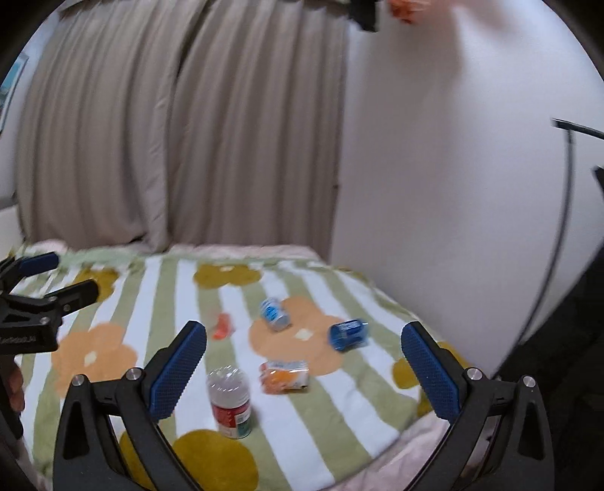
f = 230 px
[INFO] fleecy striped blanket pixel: column 159, row 313
